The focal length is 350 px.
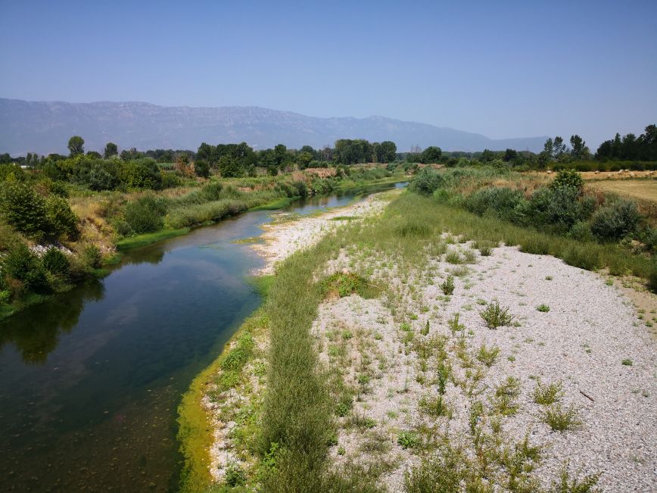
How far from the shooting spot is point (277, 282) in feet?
61.0

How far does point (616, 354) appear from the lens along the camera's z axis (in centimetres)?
1001

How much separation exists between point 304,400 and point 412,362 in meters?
3.72

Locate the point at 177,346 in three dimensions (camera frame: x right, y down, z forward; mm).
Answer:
(-6051, 4003, 13844)

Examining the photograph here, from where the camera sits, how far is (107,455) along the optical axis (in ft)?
28.2

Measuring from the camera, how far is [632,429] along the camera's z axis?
730 centimetres

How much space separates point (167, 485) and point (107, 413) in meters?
3.78

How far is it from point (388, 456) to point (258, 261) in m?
18.7

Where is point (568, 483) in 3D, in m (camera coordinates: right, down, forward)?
(4.36, 4.29, 6.26)

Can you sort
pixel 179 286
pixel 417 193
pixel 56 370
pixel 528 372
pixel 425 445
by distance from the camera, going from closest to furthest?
1. pixel 425 445
2. pixel 528 372
3. pixel 56 370
4. pixel 179 286
5. pixel 417 193

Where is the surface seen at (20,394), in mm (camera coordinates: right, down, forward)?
(-9831, 4716, 11039)

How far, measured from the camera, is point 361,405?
9094 mm

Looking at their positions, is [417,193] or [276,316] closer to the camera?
[276,316]

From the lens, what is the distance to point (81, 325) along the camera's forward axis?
52.1 ft

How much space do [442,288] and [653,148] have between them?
81217 mm

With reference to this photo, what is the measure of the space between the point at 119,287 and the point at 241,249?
375 inches

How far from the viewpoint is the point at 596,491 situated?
6012 millimetres

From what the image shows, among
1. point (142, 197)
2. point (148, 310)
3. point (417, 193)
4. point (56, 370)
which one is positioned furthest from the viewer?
point (417, 193)

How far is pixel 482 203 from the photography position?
104 feet

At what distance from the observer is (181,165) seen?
69438mm

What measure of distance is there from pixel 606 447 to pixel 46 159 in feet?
292

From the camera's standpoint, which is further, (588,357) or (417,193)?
(417,193)

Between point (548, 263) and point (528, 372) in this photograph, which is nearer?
point (528, 372)
